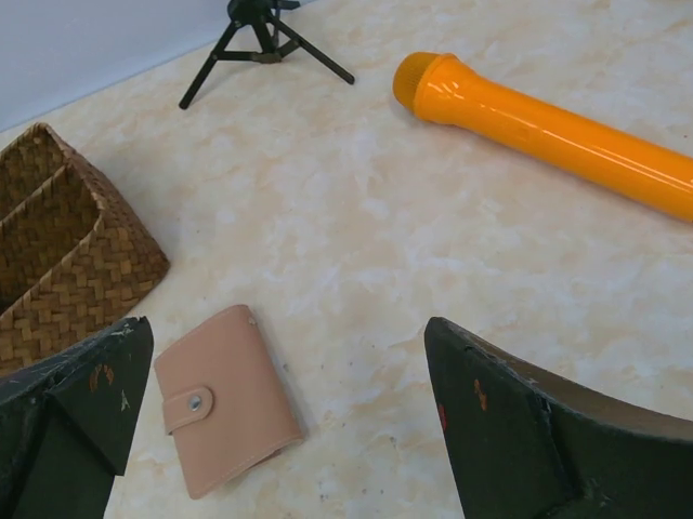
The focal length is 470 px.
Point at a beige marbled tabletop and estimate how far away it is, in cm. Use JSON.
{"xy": [444, 248], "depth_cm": 31.6}
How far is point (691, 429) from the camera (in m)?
0.067
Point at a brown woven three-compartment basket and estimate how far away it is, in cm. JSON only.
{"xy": [70, 275], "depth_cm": 33.5}
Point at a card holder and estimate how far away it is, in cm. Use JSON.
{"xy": [227, 400], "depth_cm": 29.5}
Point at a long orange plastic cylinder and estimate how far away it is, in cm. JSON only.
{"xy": [574, 140], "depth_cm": 28.2}
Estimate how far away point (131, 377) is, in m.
0.133
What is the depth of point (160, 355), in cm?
33.6
